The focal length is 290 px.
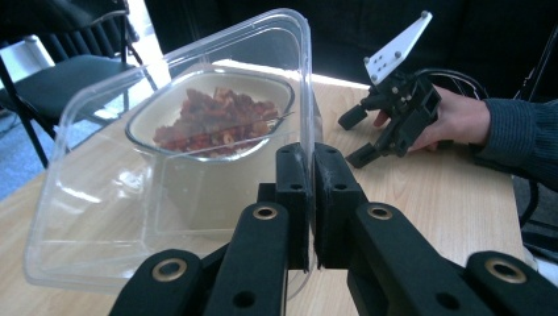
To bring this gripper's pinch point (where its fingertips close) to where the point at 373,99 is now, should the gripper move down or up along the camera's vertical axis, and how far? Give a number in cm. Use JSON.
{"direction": "up", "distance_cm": 8.9}

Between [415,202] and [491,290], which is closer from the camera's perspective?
[491,290]

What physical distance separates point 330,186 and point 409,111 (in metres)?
0.289

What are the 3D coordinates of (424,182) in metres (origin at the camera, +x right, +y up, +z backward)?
(0.181, -0.030, -0.354)

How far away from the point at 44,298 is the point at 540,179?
1.853 ft

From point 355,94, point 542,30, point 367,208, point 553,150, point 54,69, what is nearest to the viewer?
point 367,208

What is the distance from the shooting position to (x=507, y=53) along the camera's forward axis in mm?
1036

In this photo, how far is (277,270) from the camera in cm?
5.5

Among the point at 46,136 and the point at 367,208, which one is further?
the point at 46,136

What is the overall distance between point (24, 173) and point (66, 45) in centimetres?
88.4

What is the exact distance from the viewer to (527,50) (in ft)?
3.297

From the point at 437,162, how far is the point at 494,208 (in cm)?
8.3

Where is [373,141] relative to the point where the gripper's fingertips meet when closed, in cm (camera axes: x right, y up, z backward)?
(12.8, 3.2, -30.3)

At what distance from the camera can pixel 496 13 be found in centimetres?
97.7

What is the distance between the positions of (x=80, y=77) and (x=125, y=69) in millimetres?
154

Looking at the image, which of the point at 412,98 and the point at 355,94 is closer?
the point at 412,98

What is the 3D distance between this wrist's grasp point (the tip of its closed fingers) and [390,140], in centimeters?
25.5

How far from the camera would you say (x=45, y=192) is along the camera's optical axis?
0.208m

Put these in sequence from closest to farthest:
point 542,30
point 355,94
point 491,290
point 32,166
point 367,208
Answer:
point 491,290 < point 367,208 < point 355,94 < point 542,30 < point 32,166

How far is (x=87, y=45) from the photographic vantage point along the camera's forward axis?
192.1 centimetres

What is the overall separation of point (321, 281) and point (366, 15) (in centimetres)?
116.0

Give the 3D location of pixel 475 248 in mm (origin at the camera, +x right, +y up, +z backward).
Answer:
(200, -91, -288)

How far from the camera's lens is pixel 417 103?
0.322 m

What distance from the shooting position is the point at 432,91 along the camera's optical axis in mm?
321

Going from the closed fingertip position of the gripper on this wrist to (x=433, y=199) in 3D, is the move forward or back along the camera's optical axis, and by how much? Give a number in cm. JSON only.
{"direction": "forward", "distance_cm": 22.1}

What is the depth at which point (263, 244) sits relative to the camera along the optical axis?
62 millimetres

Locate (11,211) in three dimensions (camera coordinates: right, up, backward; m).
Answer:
(-0.343, -0.068, -0.363)
